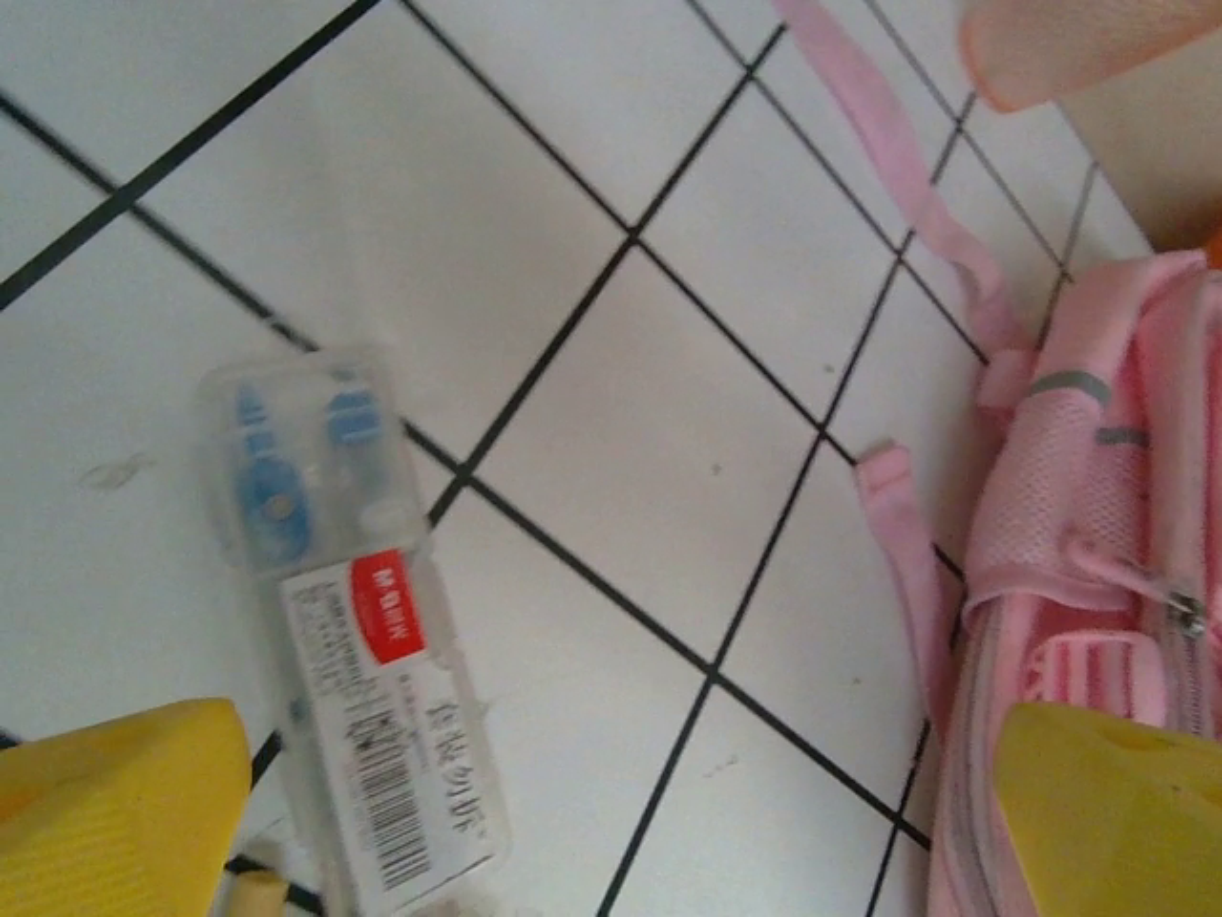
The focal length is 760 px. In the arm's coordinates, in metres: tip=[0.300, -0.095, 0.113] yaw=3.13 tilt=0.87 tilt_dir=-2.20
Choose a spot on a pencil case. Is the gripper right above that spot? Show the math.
Pencil case: pixel (348, 633)
Where the gripper would land: (391, 688)
Offset right in the picture ~ -0.010 m
Offset up in the picture ~ 0.012 m
Picture right, in the arm's axes = (cos(yaw), sin(yaw)) = (cos(3.13), sin(3.13)) = (-1.000, 0.012)
Picture up, in the arm's axes = (-sin(yaw), cos(yaw)) = (-0.012, -1.000)
Move = offset right * picture right + offset up * picture up = -0.010 * (-1.000, 0.012) + 0.012 * (-0.012, -1.000) = (0.010, -0.012) m
Target = tip + move = (0.300, -0.095) + (0.010, -0.012) = (0.310, -0.107) m
Distance to move = sqrt(0.010**2 + (-0.012)**2) = 0.016 m
Lined up (within 0.02 m)? 0.016 < 0.02, so yes
